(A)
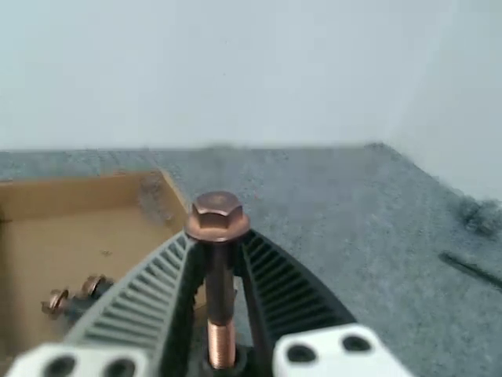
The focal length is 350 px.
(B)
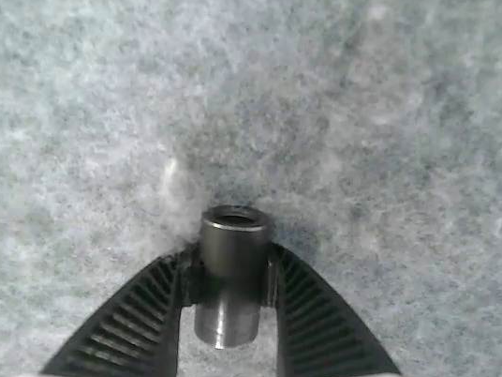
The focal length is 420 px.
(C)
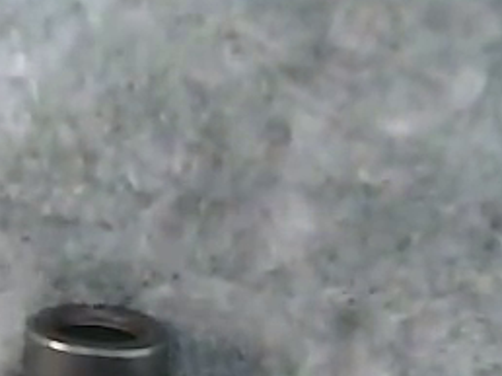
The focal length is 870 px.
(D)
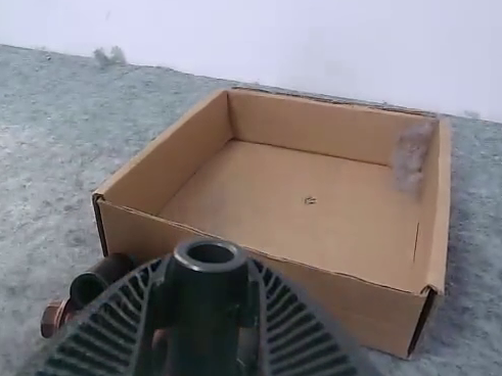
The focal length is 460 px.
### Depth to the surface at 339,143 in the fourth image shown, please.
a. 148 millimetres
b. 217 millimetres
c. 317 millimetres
c.

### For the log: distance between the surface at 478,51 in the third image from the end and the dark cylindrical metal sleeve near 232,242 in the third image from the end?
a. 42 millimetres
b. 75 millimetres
b.

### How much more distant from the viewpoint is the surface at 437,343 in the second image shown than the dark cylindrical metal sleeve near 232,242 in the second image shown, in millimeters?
22 millimetres.

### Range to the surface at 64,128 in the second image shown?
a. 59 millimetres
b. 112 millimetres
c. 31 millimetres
b.

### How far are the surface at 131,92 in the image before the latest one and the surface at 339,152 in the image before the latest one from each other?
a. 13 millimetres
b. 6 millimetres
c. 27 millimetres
c.

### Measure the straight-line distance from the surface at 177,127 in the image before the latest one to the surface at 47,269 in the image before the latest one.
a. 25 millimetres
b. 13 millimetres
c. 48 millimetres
a.

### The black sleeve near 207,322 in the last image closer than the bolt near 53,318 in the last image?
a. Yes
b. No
a.

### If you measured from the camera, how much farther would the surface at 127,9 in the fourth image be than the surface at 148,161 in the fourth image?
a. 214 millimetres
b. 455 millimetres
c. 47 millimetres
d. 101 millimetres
a.

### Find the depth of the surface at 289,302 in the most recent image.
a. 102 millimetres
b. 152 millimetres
a.

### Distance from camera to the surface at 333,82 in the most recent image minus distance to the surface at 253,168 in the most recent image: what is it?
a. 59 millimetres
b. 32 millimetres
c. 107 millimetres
c.

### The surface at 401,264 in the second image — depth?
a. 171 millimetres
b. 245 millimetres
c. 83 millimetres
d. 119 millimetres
d.

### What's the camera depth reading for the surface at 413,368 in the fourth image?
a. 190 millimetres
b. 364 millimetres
a.

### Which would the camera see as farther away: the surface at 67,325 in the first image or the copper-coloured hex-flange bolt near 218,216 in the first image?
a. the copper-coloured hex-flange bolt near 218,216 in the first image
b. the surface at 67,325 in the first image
b.

